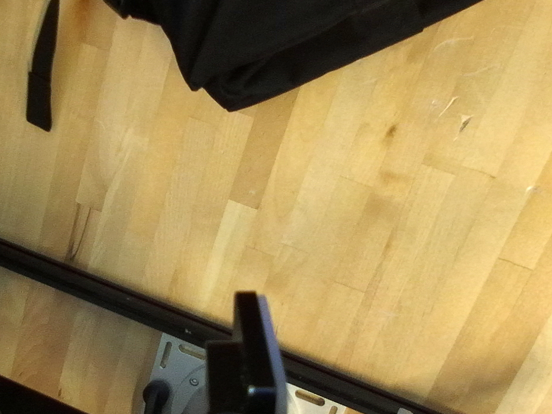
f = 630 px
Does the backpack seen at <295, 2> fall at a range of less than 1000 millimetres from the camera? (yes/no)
Yes.
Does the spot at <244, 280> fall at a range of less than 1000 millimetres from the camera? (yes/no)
Yes.
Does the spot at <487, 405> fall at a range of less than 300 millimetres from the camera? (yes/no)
No.
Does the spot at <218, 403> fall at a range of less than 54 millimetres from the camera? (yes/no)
No.
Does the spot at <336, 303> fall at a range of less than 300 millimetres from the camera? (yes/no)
No.
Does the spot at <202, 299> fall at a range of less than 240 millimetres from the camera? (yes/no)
No.
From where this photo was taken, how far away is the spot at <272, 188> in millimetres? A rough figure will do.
555 millimetres.
